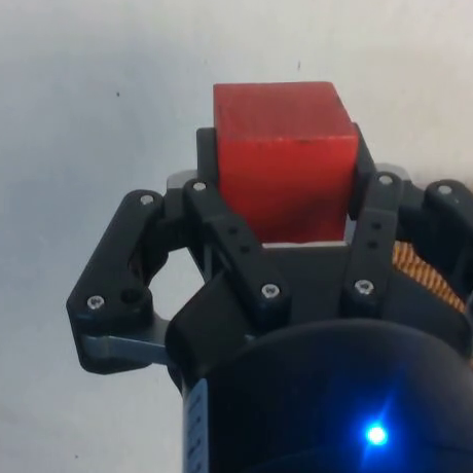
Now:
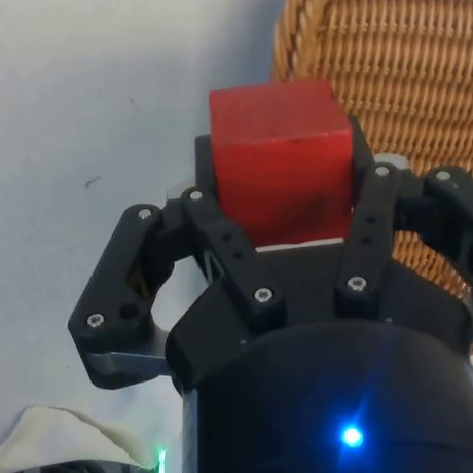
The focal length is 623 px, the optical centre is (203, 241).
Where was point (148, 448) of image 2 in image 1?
out of view
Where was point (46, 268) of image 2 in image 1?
[136, 397]
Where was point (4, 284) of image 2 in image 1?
[98, 409]
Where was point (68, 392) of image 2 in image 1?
out of view
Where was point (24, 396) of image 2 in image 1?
out of view
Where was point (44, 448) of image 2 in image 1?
out of view
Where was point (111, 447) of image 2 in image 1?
out of view
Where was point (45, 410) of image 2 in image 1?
out of view
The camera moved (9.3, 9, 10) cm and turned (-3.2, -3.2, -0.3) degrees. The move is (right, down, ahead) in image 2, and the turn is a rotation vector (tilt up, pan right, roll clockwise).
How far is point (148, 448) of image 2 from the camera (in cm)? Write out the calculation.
Same point in image 1: out of view, so can't triangulate
Estimated depth: about 64.3 cm
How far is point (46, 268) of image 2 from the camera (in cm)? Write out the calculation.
Same point in image 1: (136, 397)
Lens distortion: small
With the camera's turn undone = (136, 397) rotated by (3.2, 3.2, 0.3) degrees = (171, 360)
Parallax in x = 171 - 46 = 125 px
Pixels from centre = 171 - 203 = -32 px
Depth = (focal length * move right - pixels from centre * move ahead) / parallax = (623 * 9.3 - (-32) * 10) / 125 = (5793.9 - (-320)) / 125 = 6113.9 / 125 = 48.9 cm
